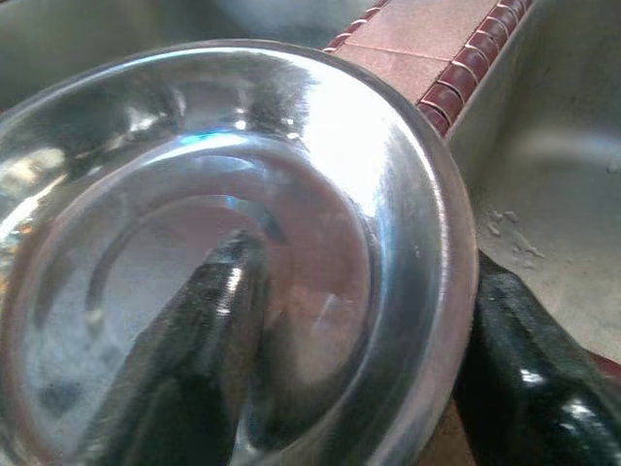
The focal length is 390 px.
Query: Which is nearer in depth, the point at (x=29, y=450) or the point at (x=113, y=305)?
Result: The point at (x=29, y=450).
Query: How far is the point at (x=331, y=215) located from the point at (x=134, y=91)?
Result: About 8.9 cm.
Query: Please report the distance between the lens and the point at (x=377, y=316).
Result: Maybe 9.7 cm.
